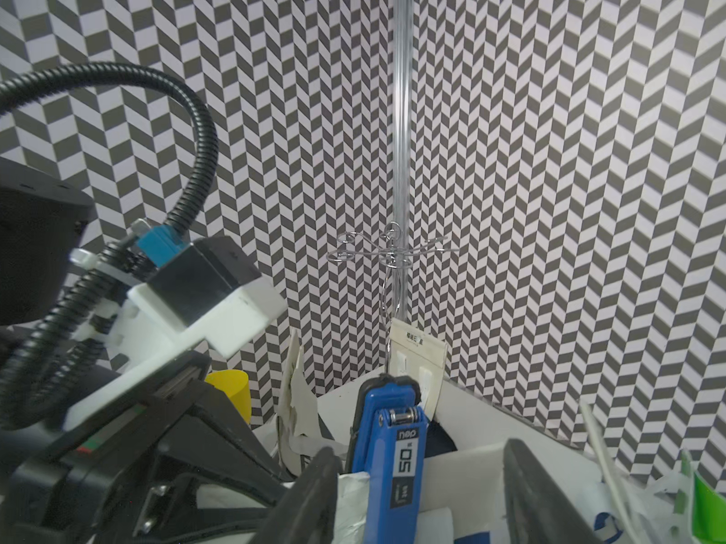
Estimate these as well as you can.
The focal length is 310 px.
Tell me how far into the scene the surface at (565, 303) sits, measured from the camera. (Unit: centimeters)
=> 50.0 cm
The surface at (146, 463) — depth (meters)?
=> 0.149 m
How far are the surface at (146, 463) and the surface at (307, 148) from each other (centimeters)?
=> 55.5 cm
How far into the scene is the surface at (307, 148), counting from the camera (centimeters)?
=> 61.2 cm
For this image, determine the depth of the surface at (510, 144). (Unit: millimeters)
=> 530 mm
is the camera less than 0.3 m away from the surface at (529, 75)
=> No
